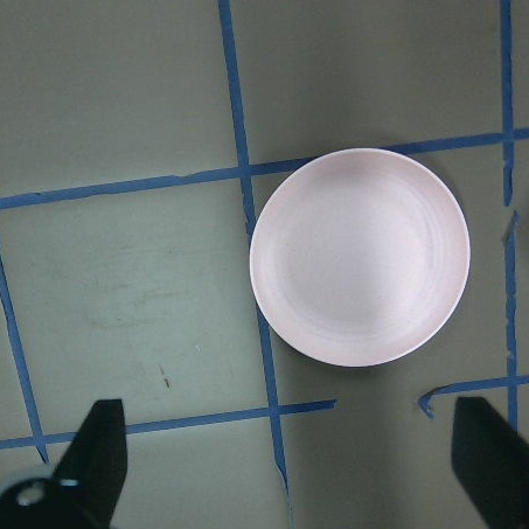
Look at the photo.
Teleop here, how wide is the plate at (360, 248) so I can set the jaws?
Approx. 7.7 inches.

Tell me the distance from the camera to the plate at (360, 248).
Approx. 20.1 inches.

